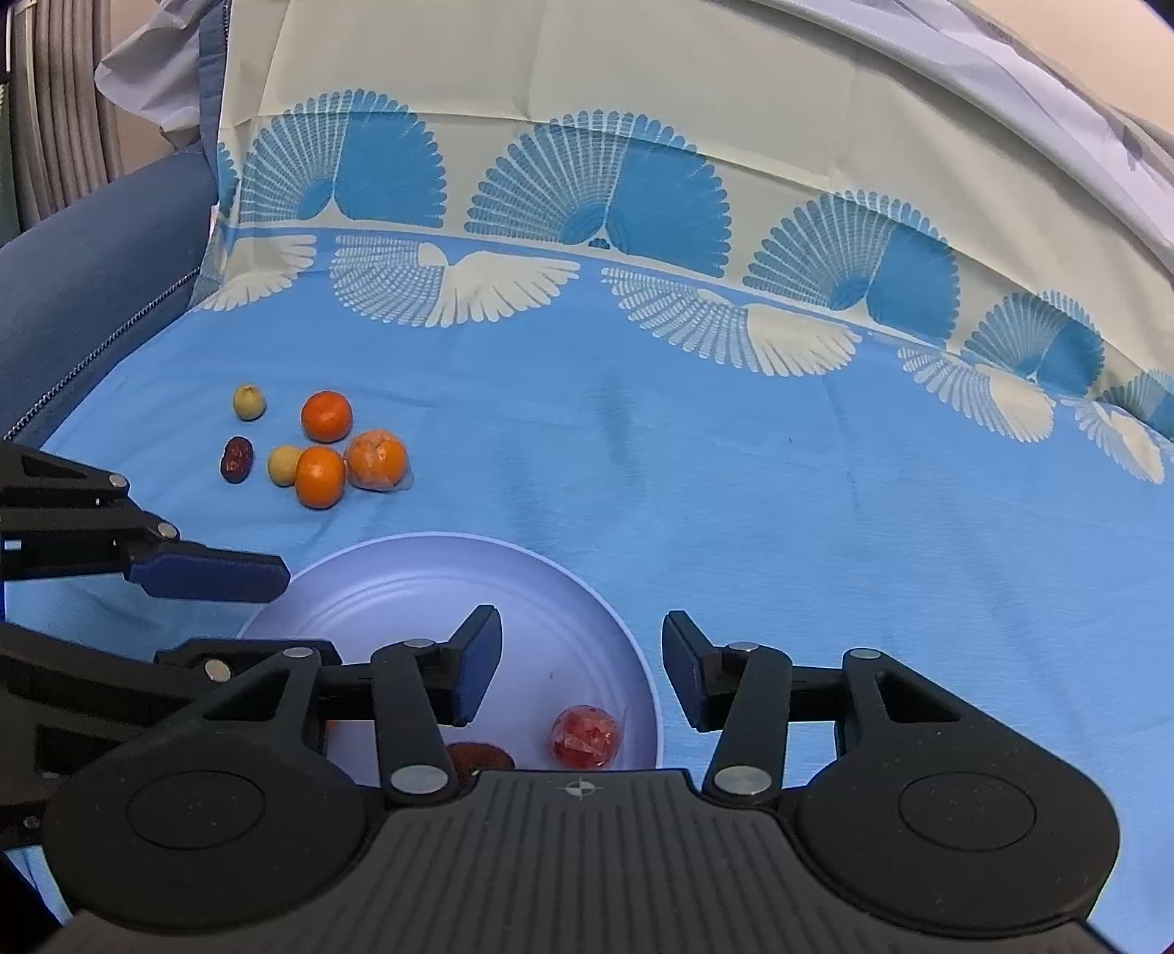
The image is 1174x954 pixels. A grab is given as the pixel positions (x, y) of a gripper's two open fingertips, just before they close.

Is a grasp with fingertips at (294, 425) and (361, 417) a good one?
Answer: Yes

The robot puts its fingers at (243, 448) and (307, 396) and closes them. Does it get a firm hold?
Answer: No

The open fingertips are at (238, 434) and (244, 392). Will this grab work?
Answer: Yes

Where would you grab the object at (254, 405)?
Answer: [[219, 435], [280, 385]]

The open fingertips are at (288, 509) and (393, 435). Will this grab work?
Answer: Yes

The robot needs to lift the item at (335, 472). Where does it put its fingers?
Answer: [[327, 443], [347, 523]]

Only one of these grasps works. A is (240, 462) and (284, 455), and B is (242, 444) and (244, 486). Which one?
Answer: B

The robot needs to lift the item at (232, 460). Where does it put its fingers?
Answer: [[214, 466], [263, 465]]

